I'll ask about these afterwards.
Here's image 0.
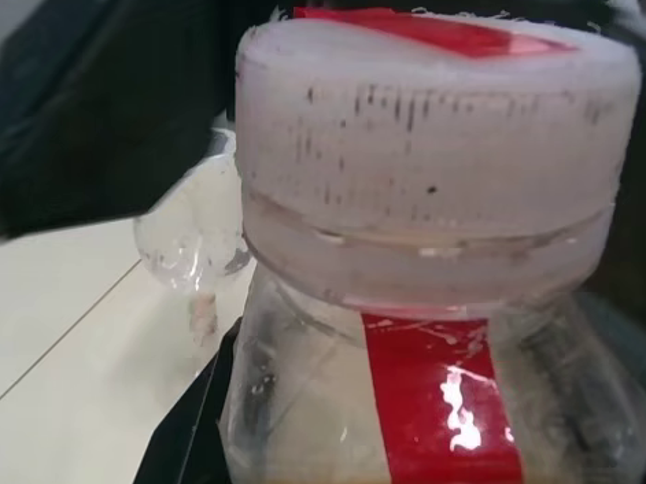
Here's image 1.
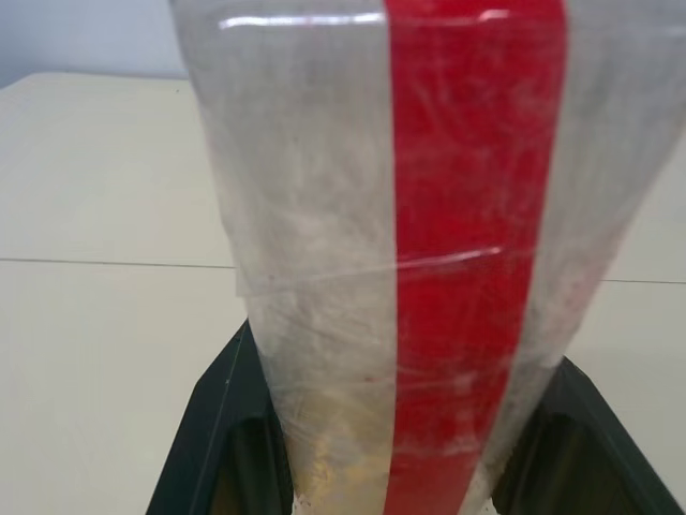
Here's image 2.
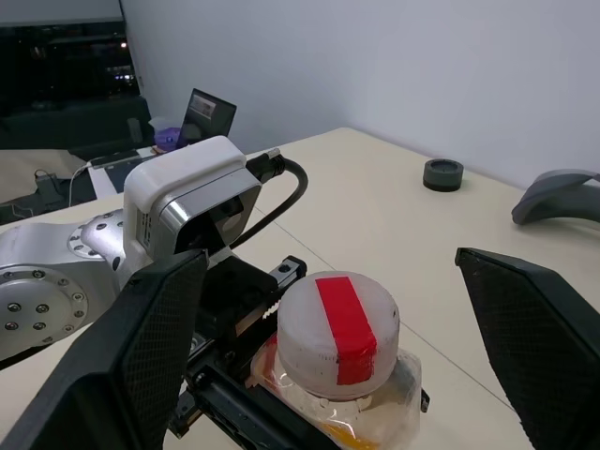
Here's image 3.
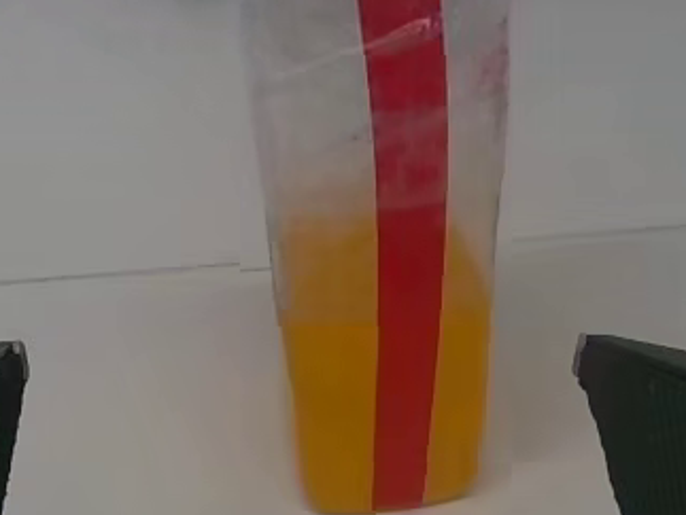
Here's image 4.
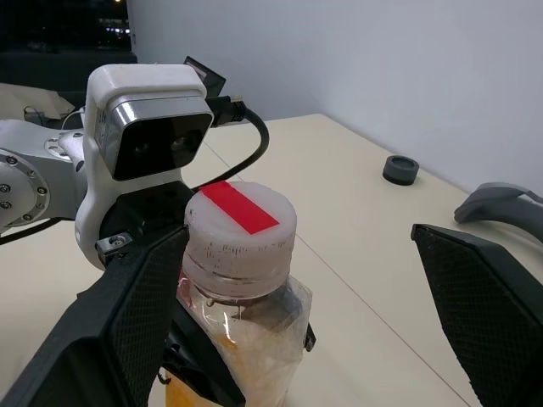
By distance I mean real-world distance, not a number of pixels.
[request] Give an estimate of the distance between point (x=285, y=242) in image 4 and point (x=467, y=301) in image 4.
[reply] 2.1 inches
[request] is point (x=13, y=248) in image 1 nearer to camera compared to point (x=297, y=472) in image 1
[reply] no
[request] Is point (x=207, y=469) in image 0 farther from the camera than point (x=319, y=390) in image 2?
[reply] no
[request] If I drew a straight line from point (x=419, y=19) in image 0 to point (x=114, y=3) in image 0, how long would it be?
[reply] 1.4 inches
